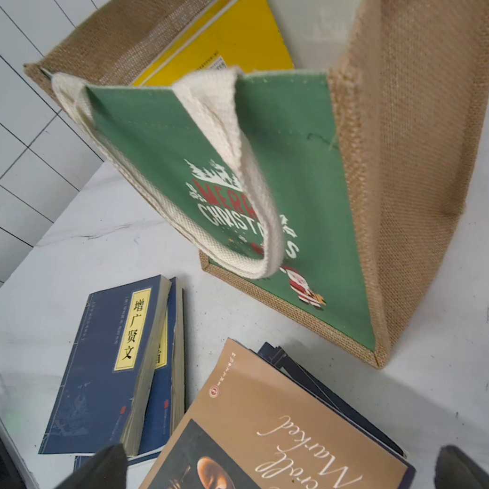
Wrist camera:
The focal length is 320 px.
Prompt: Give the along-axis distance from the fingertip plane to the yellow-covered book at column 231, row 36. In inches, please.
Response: It's 9.8 in.

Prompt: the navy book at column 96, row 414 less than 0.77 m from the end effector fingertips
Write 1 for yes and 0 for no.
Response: 1

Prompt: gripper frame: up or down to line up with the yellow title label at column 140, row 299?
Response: To aim directly at the yellow title label at column 140, row 299, the end effector must shift, in its own frame, down.

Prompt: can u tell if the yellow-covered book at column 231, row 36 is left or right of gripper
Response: The answer is left.

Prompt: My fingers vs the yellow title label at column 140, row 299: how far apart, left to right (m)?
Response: 0.173 m to the left to line up with the yellow title label at column 140, row 299.

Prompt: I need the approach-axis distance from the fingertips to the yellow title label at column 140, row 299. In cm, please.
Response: About 27.2 cm.

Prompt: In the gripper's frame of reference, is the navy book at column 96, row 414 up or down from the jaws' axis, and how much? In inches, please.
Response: The TCP, moving up or down in the gripper frame to center on the navy book at column 96, row 414, needs to go 6.9 in down.

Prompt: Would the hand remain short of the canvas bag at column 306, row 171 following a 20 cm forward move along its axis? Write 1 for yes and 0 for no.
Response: 0

